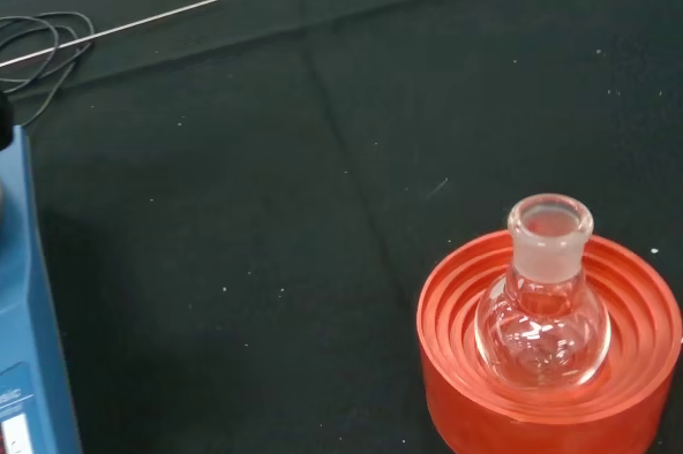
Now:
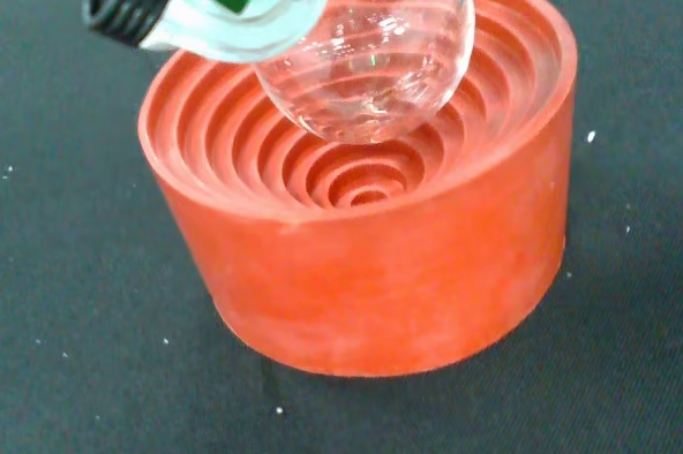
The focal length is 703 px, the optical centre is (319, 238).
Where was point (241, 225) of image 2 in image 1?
[487, 413]
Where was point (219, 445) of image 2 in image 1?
out of view
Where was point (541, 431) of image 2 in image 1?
out of view
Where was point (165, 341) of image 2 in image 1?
[403, 441]
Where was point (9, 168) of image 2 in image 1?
[282, 290]
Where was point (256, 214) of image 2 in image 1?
[498, 411]
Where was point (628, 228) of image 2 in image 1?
out of view
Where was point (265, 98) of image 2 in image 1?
[481, 303]
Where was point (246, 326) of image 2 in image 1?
[462, 447]
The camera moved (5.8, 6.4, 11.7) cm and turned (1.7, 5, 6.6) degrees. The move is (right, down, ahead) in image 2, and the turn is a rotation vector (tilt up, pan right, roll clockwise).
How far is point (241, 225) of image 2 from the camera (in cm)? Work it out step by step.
Same point in image 1: (487, 413)
Lens distortion: small
Corrected for the turn = (487, 413) rotated by (-1.7, -5, -6.6) degrees = (444, 415)
Parallax in x = 444 - 241 = 203 px
Pixels from centre = 444 - 319 = 125 px
Depth = (focal length × move right - pixels from centre × move ahead) / parallax = (703 × 5.8 - 125 × 11.7) / 203 = (4077.4 - 1462.5) / 203 = 2614.9 / 203 = 12.9 cm
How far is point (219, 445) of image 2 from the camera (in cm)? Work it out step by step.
Same point in image 1: out of view, so can't triangulate
Estimated depth ≈ 15.4 cm
